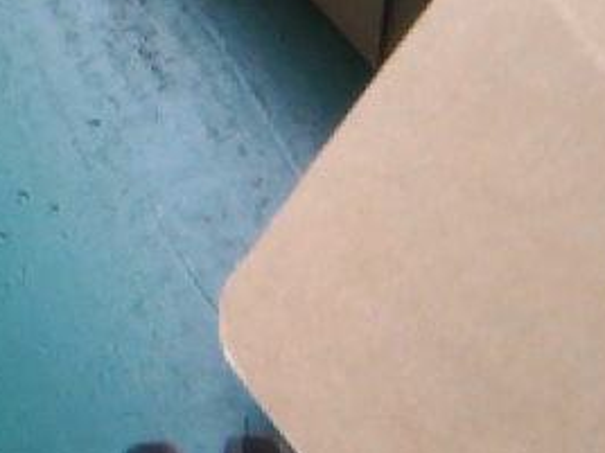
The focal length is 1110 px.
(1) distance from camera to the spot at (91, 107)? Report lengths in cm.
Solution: 32.6cm
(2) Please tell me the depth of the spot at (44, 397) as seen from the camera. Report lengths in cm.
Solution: 29.6cm
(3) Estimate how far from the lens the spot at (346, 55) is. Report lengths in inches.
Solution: 13.0in
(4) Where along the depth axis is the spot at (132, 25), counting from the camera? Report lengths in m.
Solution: 0.335m
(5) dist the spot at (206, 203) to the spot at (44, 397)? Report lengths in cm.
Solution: 7.0cm
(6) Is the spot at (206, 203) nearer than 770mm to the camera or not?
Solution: Yes
